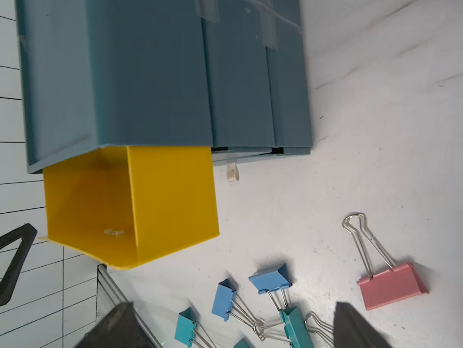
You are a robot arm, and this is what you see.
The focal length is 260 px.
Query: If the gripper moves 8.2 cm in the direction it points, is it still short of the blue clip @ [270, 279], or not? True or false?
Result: True.
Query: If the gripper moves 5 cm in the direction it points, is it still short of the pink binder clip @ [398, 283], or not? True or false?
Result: True.
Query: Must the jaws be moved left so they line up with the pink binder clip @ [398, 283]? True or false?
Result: False.
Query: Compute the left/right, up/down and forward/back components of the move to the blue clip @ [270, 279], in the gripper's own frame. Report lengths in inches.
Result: 1.7 in to the right, 6.5 in down, 6.5 in forward.
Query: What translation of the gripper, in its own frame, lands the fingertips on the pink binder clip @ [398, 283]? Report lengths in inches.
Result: 5.7 in to the right, 3.9 in down, 4.0 in forward.
